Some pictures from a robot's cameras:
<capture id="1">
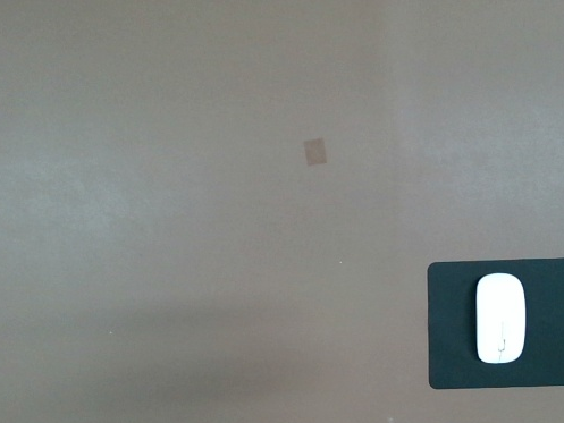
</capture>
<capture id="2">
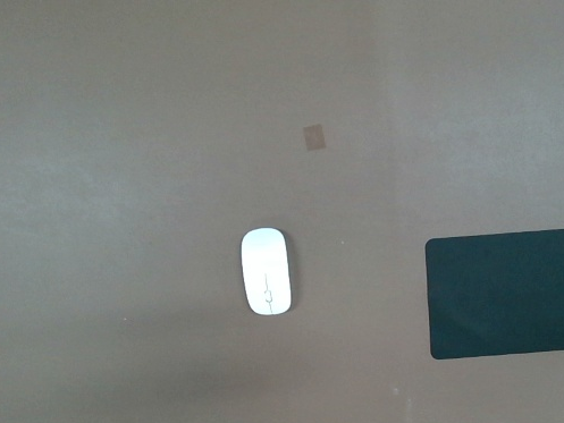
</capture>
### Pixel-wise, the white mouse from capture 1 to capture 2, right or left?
Left

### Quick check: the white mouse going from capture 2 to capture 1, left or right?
Right

